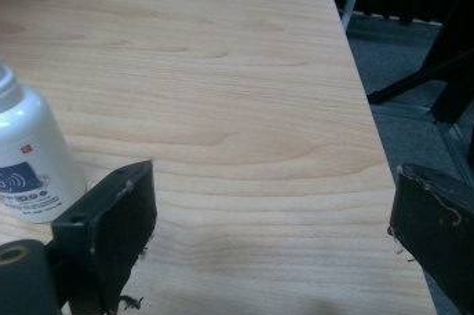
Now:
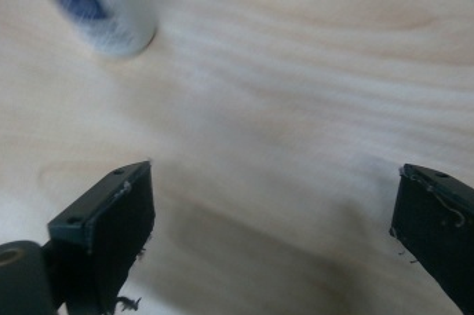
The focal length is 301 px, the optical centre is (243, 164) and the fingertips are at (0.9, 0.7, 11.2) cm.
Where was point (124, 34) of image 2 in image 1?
[52, 201]
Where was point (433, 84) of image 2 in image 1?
[333, 192]
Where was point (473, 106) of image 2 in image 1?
[369, 202]
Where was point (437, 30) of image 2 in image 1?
[320, 154]
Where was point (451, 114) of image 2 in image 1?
[355, 212]
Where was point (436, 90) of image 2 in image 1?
[336, 195]
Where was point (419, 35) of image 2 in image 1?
[308, 159]
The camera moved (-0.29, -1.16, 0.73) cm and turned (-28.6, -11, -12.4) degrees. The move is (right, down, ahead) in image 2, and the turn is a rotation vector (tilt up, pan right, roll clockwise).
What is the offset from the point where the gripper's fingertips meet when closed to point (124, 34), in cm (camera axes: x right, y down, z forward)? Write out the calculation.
Match in image 1: (52, 201)
Lens distortion: small, but the parallax is too slight for a reliable depth
Depth by eye: about 11.5 cm
Right of the camera = (x - centre x) * depth / focal length = (124 - 243) * 11.5 / 301 = -4.5 cm
Down from the camera = (y - centre y) * depth / focal length = (34 - 164) * 11.5 / 301 = -5.0 cm
From the fingertips = (right, down, depth) - fingertips = (-4.5, -5.0, 11.5) - (0.9, 0.7, 11.2) = (-5.4, -5.7, 0.3) cm
Would closing now pinch that exact spot? no
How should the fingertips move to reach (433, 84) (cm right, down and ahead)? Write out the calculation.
Match in image 1: (333, 192)
Lens distortion: small
Corrected for the turn = (333, 192) rotated by (28.6, 11, 12.4) degrees = (419, 61)
Shift in y = 61 - 84 = -23 px
Pixels from centre = 61 - 164 = -103 px
Depth = (focal length * move down - pixels from centre * move ahead) / shift = (301 * (-1.16) - (-103) * 0.73) / (-23) = (-349.16 - (-75.19)) / (-23) = -273.97 / (-23) = 11.9 cm
Right of the camera = (x - centre x) * depth / focal length = (433 - 243) * 11.9 / 301 = 7.5 cm
Down from the camera = (y - centre y) * depth / focal length = (84 - 164) * 11.9 / 301 = -3.2 cm
From the fingertips = (right, down, depth) - fingertips = (7.5, -3.2, 11.9) - (0.9, 0.7, 11.2) = (6.6, -3.9, 0.7) cm
Would closing now pinch that exact spot? no
